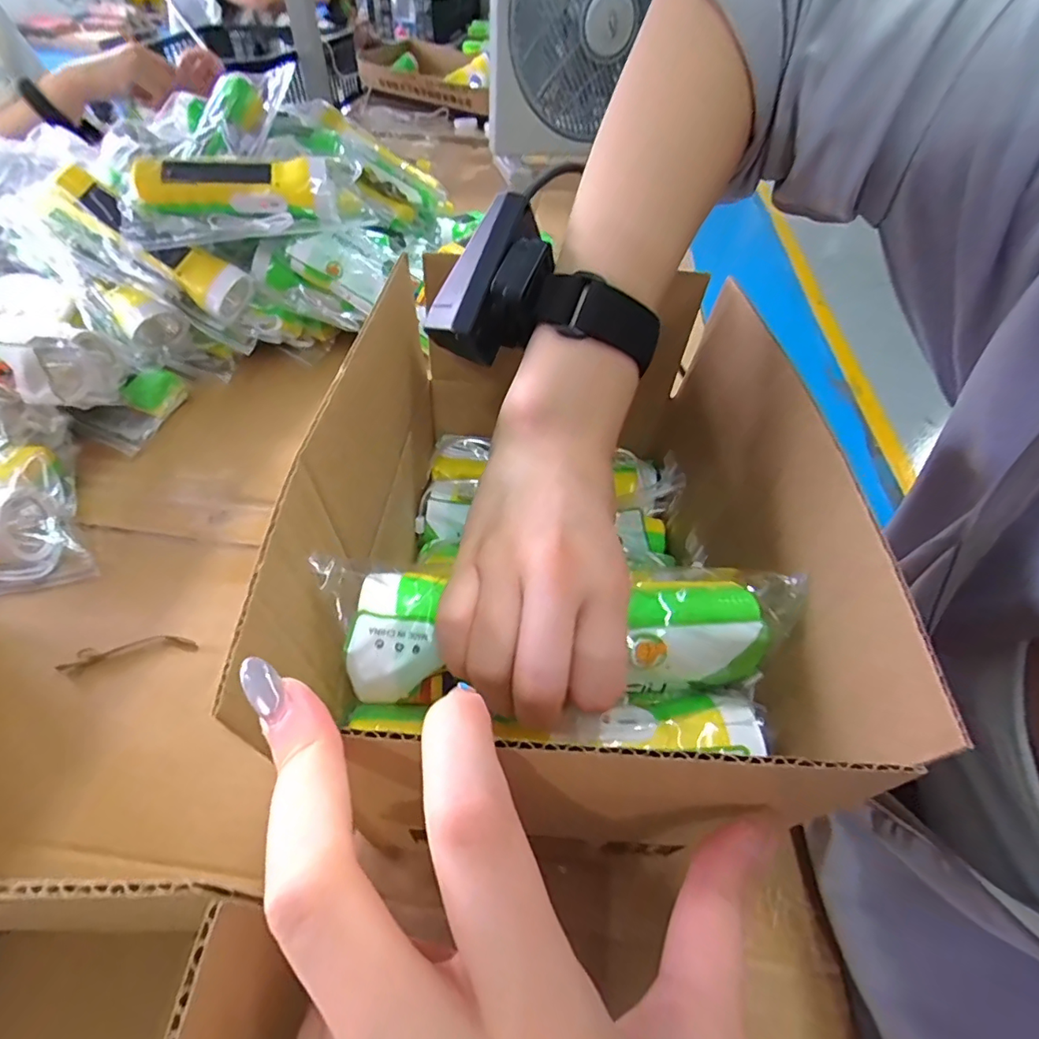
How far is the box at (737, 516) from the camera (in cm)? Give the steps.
Edge pixels: (397, 280), (706, 840)
True span: about 33.0 cm
Span in pixels = sqrt((706 - 397)^2 + (840 - 280)^2) = 640 px
Focal length: about 520 px
Depth = focal length * true span / span in pixels = 520 * 33.0 / 640 = 26.8 cm
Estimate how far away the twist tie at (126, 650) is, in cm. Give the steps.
Edge pixels: (55, 667), (193, 640)
True span: about 9.1 cm
Span in pixels = sqrt((193 - 55)^2 + (667 - 640)^2) = 141 px
Depth = focal length * true span / span in pixels = 520 * 9.1 / 141 = 33.6 cm
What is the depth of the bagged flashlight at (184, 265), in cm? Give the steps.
Edge pixels: (55, 173), (247, 309)
True span: about 21.7 cm
Span in pixels = sqrt((247 - 55)^2 + (309 - 173)^2) = 235 px
Depth = focal length * true span / span in pixels = 520 * 21.7 / 235 = 48.0 cm
